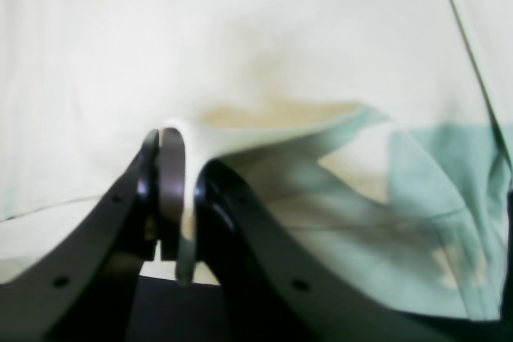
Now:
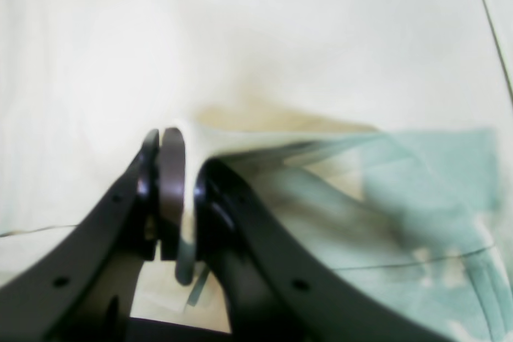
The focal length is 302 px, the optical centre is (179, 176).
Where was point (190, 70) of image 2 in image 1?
[172, 38]
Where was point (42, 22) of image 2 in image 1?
[39, 3]
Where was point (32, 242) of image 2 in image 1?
[37, 213]
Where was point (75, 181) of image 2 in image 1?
[73, 152]
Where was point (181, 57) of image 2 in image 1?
[163, 26]
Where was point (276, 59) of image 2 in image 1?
[246, 22]
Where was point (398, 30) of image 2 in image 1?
out of view
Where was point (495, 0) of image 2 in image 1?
out of view
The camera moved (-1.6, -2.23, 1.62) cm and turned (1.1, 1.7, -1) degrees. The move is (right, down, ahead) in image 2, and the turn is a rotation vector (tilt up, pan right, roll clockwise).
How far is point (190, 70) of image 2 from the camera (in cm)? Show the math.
In image 1: (172, 38)
Lens distortion: small
Corrected for the turn = (172, 38) rotated by (-1.1, -1.7, 1) degrees = (165, 45)
Shift in x = 165 − 190 = -25 px
Pixels from centre = 165 − 179 = -14 px
Depth = (focal length × move right − pixels from centre × move ahead) / shift = (302 × (-1.6) − (-14) × 1.62) / (-25) = (-483.2 − (-22.68)) / (-25) = -460.52 / (-25) = 18.4 cm
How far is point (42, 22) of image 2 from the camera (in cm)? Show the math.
In image 1: (39, 3)
Lens distortion: small
Corrected for the turn = (39, 3) rotated by (-1.1, -1.7, 1) degrees = (33, 6)
Shift in y = 6 − 22 = -16 px
Pixels from centre = 6 − 176 = -170 px
Depth = (focal length × move down − pixels from centre × move ahead) / shift = (302 × (-2.23) − (-170) × 1.62) / (-16) = (-673.46 − (-275.4)) / (-16) = -398.06 / (-16) = 24.9 cm
